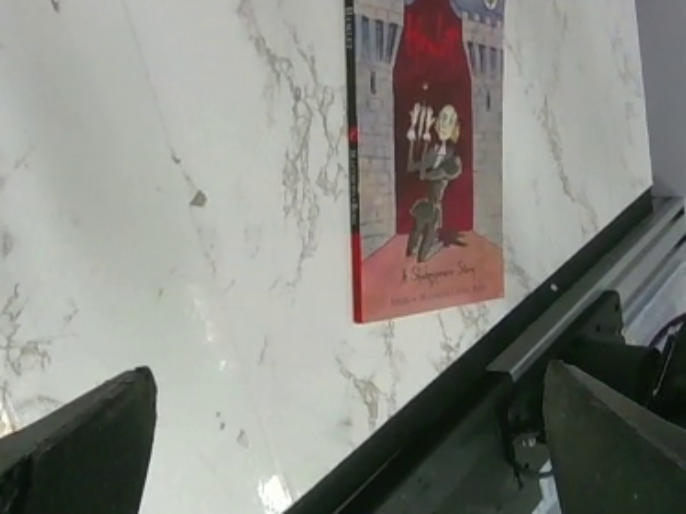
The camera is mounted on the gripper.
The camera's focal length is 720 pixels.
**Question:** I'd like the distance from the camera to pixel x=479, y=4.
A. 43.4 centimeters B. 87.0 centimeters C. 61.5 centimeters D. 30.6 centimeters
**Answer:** A

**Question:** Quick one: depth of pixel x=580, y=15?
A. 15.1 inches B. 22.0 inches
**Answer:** B

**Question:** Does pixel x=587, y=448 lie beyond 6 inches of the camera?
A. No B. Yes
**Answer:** A

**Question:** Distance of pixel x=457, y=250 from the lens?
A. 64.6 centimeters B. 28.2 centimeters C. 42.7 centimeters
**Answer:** C

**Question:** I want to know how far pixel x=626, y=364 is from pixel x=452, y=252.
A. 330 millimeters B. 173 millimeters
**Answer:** B

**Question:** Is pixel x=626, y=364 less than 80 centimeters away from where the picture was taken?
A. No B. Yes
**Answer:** B

